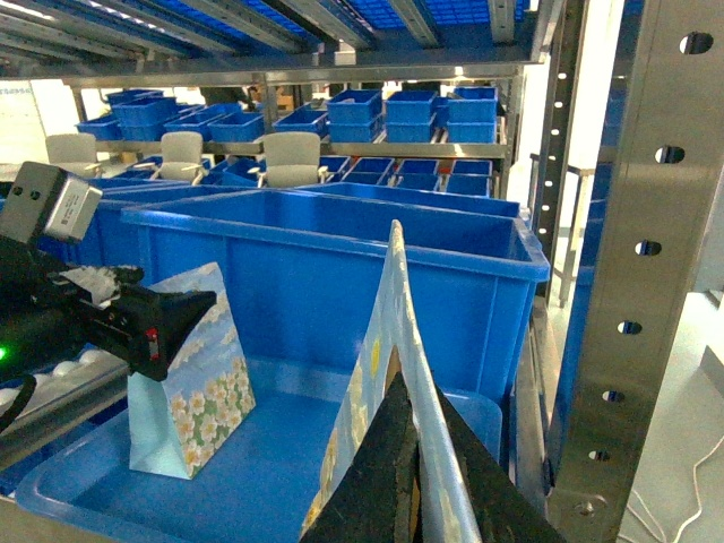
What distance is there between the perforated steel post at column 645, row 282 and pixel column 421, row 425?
About 222 millimeters.
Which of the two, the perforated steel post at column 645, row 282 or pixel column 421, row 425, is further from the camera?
The perforated steel post at column 645, row 282.
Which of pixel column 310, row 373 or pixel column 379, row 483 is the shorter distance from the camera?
Pixel column 379, row 483.
